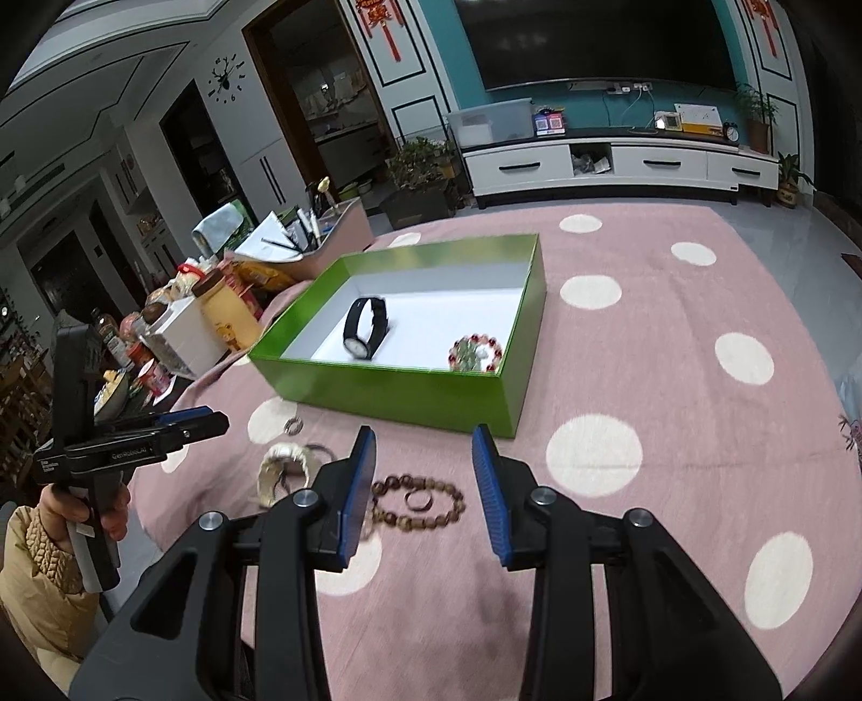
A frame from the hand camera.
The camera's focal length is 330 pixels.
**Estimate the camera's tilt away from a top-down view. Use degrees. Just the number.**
51

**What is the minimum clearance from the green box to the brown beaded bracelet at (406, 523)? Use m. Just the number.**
0.042

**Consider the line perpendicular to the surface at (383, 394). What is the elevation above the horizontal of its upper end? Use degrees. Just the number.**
1

